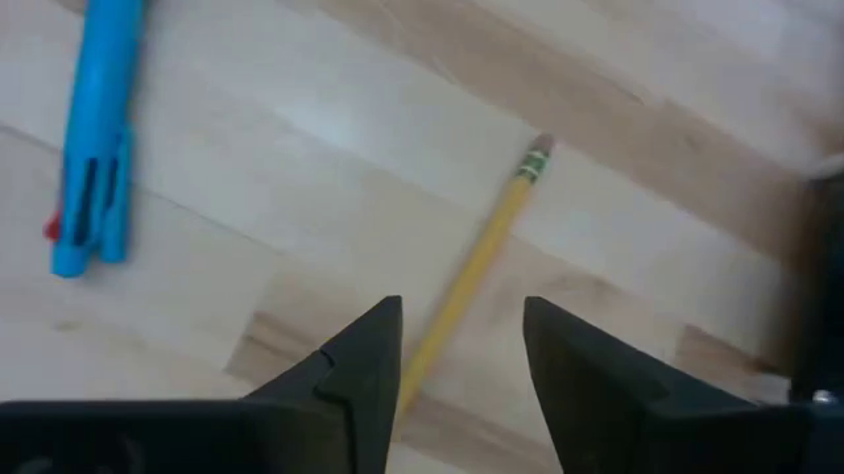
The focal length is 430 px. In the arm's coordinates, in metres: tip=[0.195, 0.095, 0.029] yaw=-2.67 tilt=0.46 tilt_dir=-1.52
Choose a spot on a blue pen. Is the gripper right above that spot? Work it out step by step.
Blue pen: at (98, 140)
Where the gripper would land: (426, 298)
Offset right in the image ≈ -0.106 m
Offset up in the image ≈ 0.050 m
Image right, in the arm's axes = (cos(yaw), sin(yaw)) = (cos(-2.67), sin(-2.67)) = (-0.891, -0.454)
Image up, in the arm's axes = (-sin(yaw), cos(yaw)) = (0.454, -0.891)
Move = offset right * image right + offset up * image up = -0.106 * (-0.891, -0.454) + 0.050 * (0.454, -0.891) = (0.117, 0.004) m
Target = tip + move = (0.195, 0.095) + (0.117, 0.004) = (0.312, 0.099) m
Length of the move = sqrt(0.117^2 + 0.004^2) = 0.117 m
Lined up (within 0.02 m)? 0.117 >= 0.02, so no
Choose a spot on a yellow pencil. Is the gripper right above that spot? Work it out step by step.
Yellow pencil: at (493, 237)
Where the gripper would land: (426, 298)
Offset right in the image ≈ 0.026 m
Offset up in the image ≈ 0.023 m
Image right, in the arm's axes = (cos(yaw), sin(yaw)) = (cos(-2.67), sin(-2.67)) = (-0.891, -0.454)
Image up, in the arm's axes = (-sin(yaw), cos(yaw)) = (0.454, -0.891)
Move = offset right * image right + offset up * image up = 0.026 * (-0.891, -0.454) + 0.023 * (0.454, -0.891) = (-0.013, -0.032) m
Target = tip + move = (0.195, 0.095) + (-0.013, -0.032) = (0.182, 0.063) m
Length of the move = sqrt((-0.013)^2 + (-0.032)^2) = 0.035 m
Lined up (within 0.02 m)? 0.035 >= 0.02, so no
